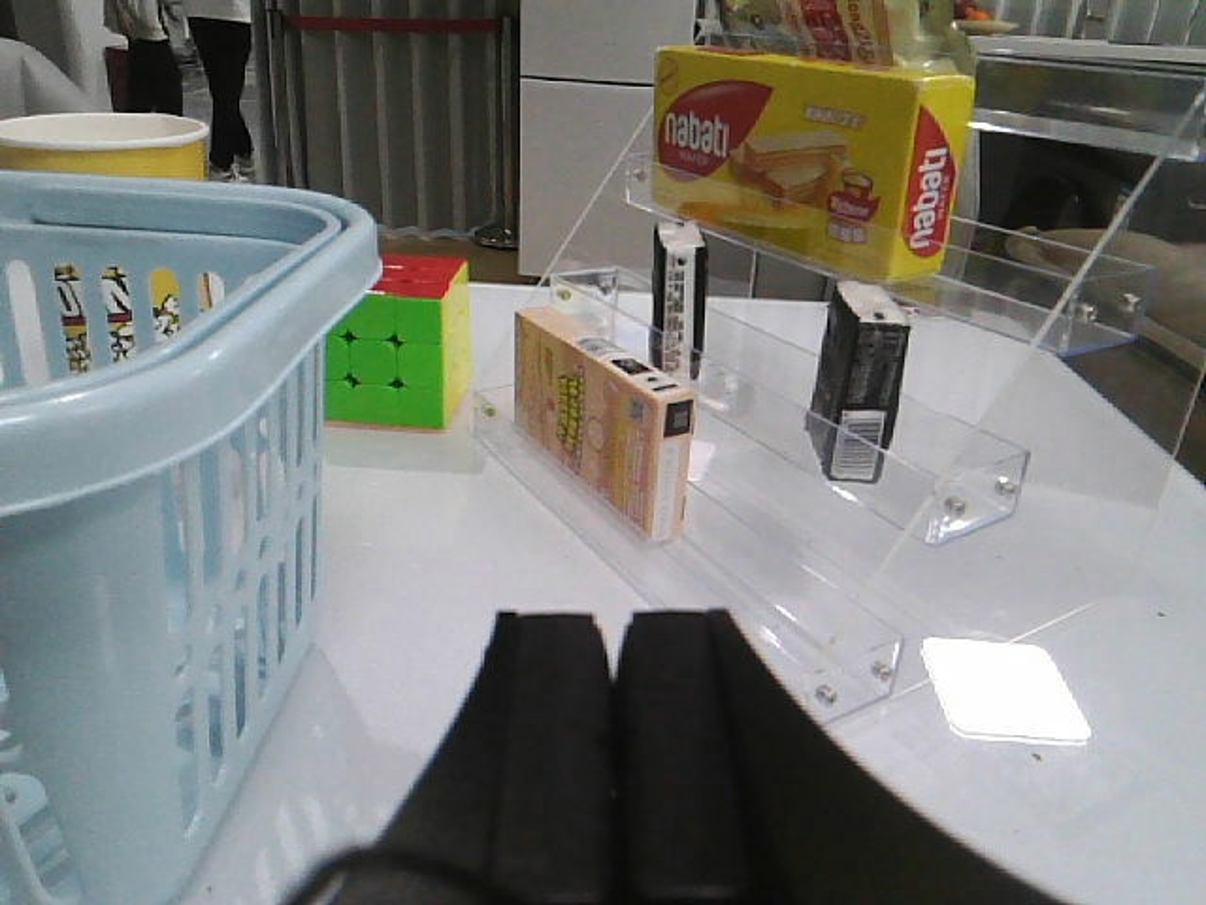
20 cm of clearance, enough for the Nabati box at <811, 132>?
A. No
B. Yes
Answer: B
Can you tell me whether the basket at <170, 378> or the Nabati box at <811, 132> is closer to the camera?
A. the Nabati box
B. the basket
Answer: B
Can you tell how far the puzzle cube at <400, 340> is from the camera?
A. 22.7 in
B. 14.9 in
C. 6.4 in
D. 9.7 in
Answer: A
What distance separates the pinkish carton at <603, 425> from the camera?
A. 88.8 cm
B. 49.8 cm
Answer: B
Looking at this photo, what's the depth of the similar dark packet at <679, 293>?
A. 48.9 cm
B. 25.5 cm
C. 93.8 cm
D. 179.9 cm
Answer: A
